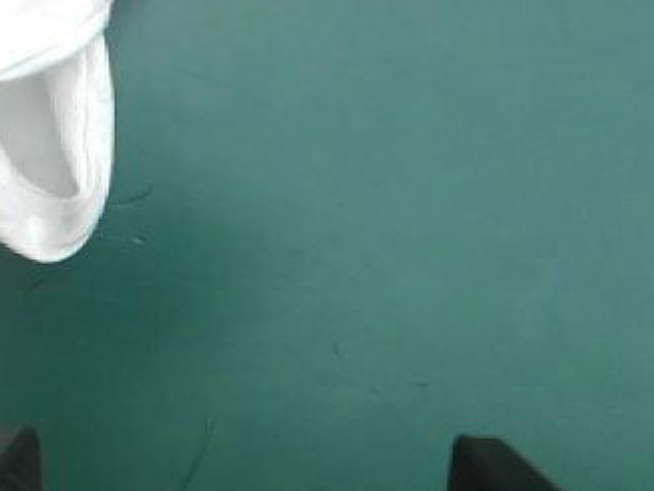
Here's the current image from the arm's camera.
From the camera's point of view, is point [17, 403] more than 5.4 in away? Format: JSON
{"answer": true}

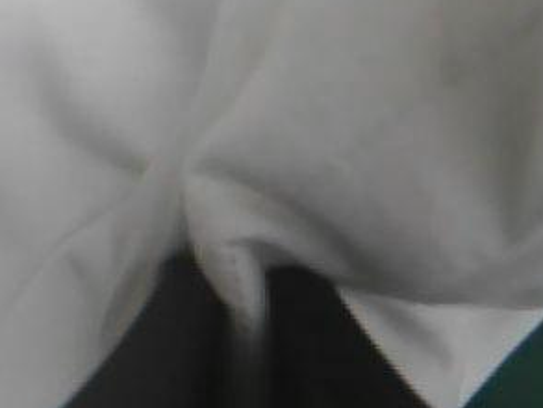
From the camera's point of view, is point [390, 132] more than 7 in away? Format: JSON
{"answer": false}

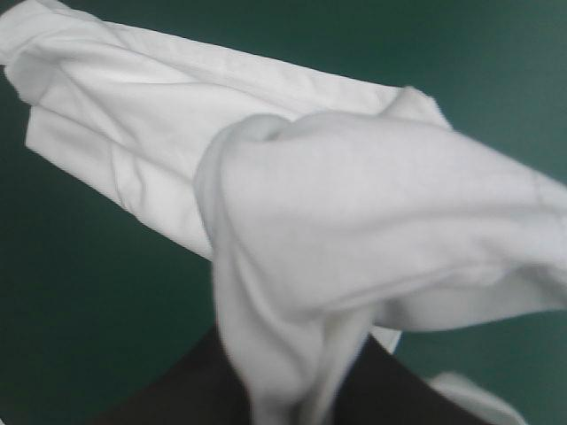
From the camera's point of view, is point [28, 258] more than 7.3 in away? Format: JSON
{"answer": true}

